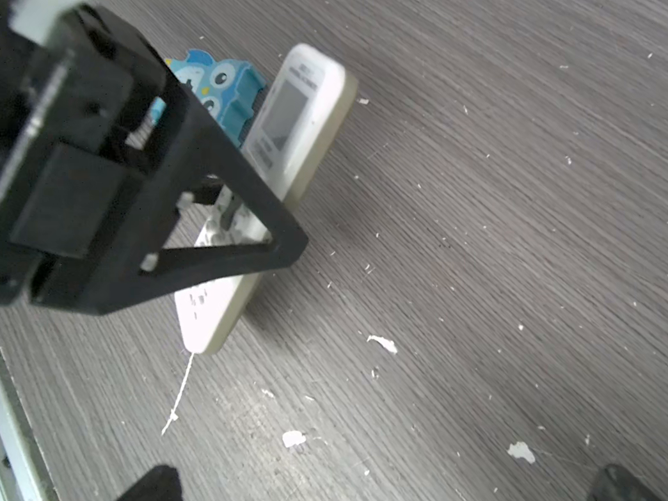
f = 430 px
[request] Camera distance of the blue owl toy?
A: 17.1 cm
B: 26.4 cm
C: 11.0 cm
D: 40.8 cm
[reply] B
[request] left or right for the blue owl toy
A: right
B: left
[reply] B
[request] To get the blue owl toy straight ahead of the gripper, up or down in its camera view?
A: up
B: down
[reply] A
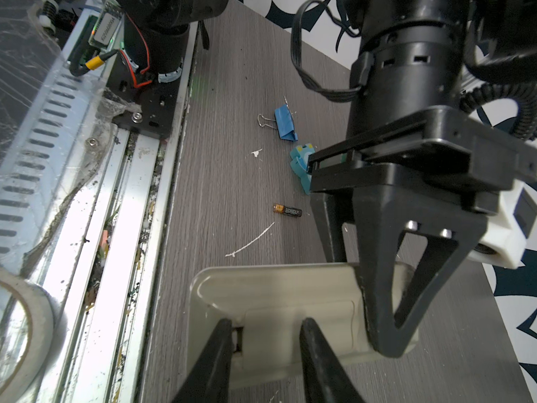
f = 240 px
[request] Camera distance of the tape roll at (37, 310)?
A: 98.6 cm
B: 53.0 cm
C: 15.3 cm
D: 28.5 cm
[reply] C
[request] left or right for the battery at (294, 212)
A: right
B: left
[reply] A
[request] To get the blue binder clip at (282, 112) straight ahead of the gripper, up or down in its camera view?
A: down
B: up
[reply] B
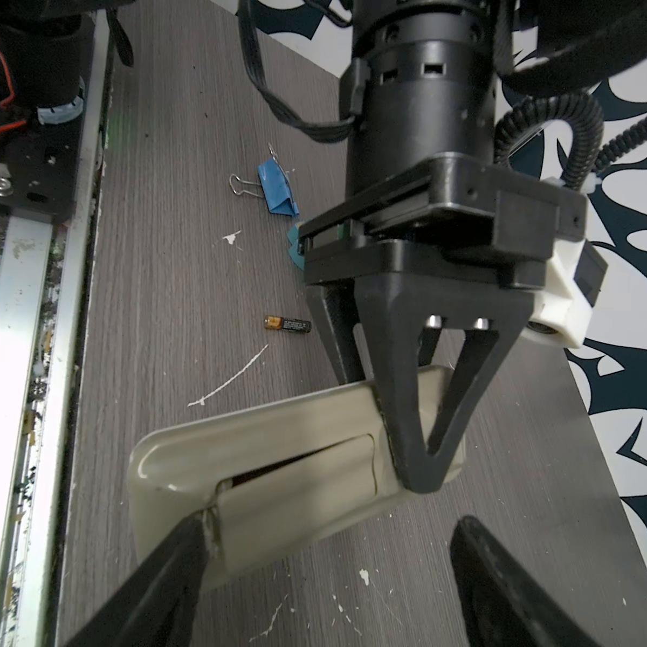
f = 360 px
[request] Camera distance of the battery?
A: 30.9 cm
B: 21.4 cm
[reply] A
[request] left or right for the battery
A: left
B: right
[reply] A
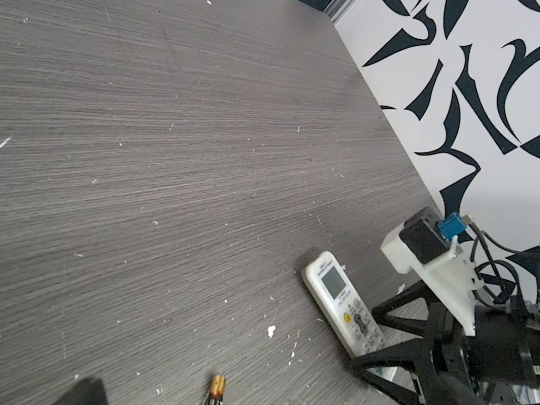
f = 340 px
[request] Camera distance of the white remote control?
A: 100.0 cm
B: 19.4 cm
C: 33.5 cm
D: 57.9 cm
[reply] C
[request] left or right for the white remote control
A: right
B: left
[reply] A
